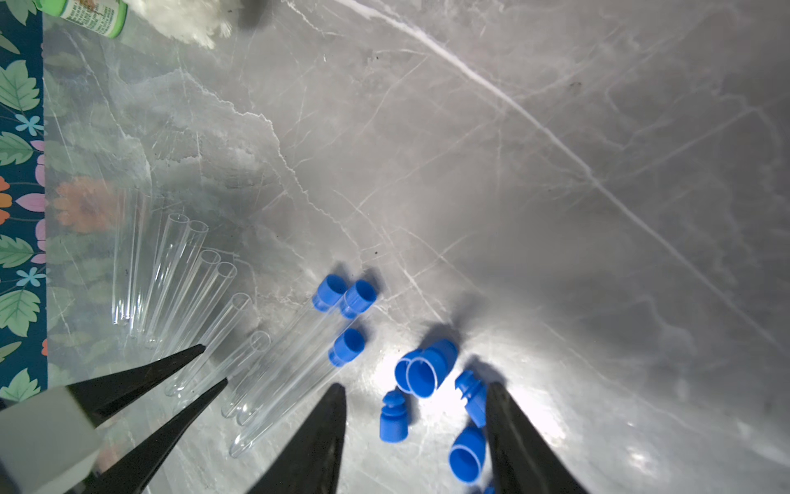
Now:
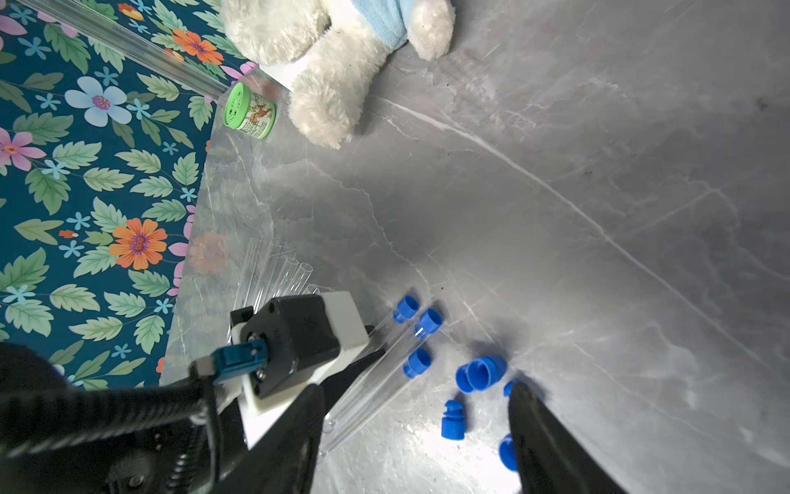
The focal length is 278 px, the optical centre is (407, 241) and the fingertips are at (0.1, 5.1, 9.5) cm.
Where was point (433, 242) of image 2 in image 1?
[362, 190]
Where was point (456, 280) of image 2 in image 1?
[393, 243]
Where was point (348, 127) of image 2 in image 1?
[218, 8]
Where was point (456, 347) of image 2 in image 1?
[396, 327]
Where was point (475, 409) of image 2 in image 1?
[420, 400]
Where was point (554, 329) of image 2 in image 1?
[519, 305]
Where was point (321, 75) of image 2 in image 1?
out of view
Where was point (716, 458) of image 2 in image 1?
[704, 455]
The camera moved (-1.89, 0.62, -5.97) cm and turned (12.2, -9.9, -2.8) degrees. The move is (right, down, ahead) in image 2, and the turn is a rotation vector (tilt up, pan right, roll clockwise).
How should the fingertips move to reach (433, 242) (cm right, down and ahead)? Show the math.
Same point in image 1: (362, 190)
Lens distortion: small
With the camera's turn undone = (362, 190) rotated by (-12.2, 9.9, 2.8) degrees = (412, 249)
Disparity in x = 412 − 433 = -21 px
Pixels from centre = 412 − 407 = 5 px
Depth = (focal length × move right − pixels from centre × move ahead) / disparity = (278 × (-1.89) − 5 × (-5.97)) / (-21) = (-525.42 − (-29.85)) / (-21) = -495.57 / (-21) = 23.6 cm
Right of the camera = (x − centre x) × depth / focal length = (433 − 407) × 23.6 / 278 = 2.2 cm
Down from the camera = (y − centre y) × depth / focal length = (242 − 241) × 23.6 / 278 = 0.1 cm
Offset = (right, down, depth) − fingertips = (2.2, 0.1, 23.6) − (0.1, 5.1, 9.5) = (2.1, -5.0, 14.1) cm
Is that point where the fingertips would close? no
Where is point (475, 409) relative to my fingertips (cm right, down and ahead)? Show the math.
Same point in image 1: (420, 400)
Lens distortion: small
With the camera's turn undone = (420, 400) rotated by (-12.2, 9.9, 2.8) degrees = (465, 498)
Disparity in y = 498 − 409 = 89 px
Pixels from centre = 498 − 241 = 257 px
Depth = (focal length × move down − pixels from centre × move ahead) / disparity = (278 × 0.62 − 257 × (-5.97)) / 89 = (172.36 − (-1534.29)) / 89 = 1706.65 / 89 = 19.2 cm
Right of the camera ≈ 4.7 cm
Down from the camera ≈ 10.9 cm
Offset = (right, down, depth) − fingertips = (4.7, 10.9, 19.2) − (0.1, 5.1, 9.5) = (4.6, 5.8, 9.7) cm
Is that point where the fingertips would close? no
